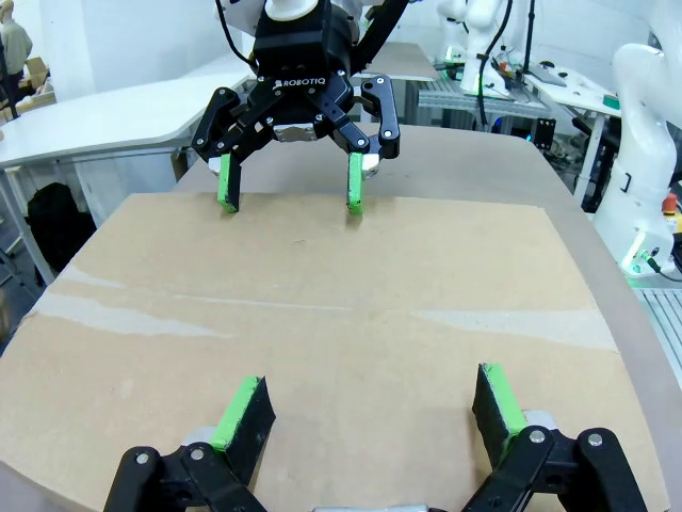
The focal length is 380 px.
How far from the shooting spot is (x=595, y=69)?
8.022 feet

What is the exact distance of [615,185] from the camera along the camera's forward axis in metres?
0.54

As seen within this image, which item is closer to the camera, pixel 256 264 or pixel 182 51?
pixel 256 264

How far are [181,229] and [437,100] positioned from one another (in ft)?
4.51

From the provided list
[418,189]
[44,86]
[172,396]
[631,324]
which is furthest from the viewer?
[44,86]

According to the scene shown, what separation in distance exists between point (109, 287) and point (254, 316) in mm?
96

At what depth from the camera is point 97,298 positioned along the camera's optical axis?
0.619ft

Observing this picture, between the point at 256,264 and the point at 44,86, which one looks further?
the point at 44,86

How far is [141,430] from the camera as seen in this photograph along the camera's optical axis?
131 millimetres

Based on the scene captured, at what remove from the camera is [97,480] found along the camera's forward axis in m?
0.11

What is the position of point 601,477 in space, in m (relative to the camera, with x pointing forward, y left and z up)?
(0.069, -0.061, -0.048)

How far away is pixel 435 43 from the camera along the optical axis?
2453 mm

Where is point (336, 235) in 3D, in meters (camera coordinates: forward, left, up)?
(0.231, 0.007, 0.024)

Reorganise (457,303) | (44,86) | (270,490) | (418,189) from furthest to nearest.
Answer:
(44,86), (418,189), (457,303), (270,490)

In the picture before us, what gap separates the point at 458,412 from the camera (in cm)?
13.8

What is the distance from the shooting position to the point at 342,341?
16.9cm

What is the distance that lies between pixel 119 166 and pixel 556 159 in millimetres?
2679

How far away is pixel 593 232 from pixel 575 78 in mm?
2004

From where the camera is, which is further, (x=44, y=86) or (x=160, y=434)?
(x=44, y=86)

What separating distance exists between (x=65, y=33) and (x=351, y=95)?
6.289 feet

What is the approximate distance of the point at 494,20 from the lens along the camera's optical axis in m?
1.23

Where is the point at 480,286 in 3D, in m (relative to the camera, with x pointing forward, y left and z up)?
(0.195, -0.069, -0.006)

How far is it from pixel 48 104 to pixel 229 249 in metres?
2.12
